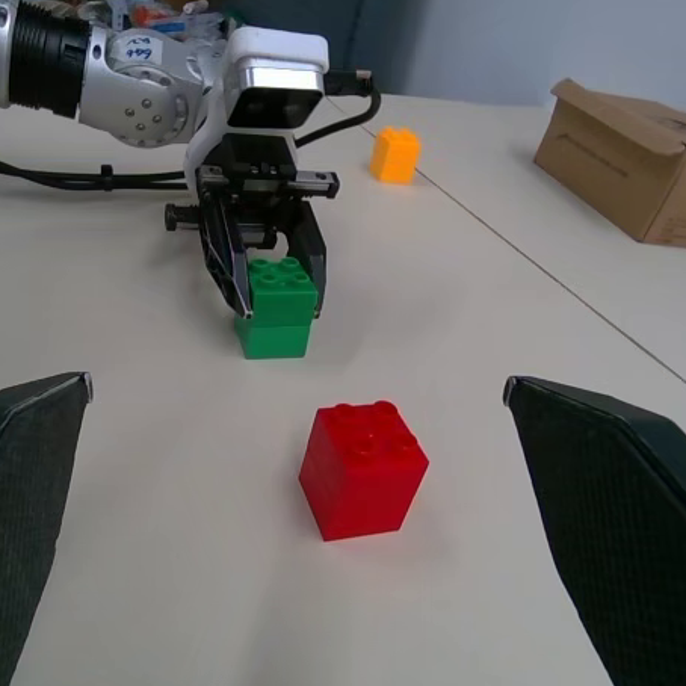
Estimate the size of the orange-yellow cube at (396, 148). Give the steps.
Real size ≈ 4.6 cm
Opposite edges: (390, 182), (401, 128)
Size in the image = √((401 − 390)² + (182 − 128)²) = 55 px
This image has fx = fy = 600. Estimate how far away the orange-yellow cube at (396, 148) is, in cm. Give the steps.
Depth = focal length × real size ÷ size in the image = 600 × 4.6 ÷ 55 = 50.2 cm
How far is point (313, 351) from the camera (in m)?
0.30
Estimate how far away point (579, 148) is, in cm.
58.8
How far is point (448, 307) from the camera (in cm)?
36.2
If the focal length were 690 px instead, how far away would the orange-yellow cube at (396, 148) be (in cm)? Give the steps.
Depth = focal length × real size ÷ size in the image = 690 × 4.6 ÷ 55 = 57.7 cm
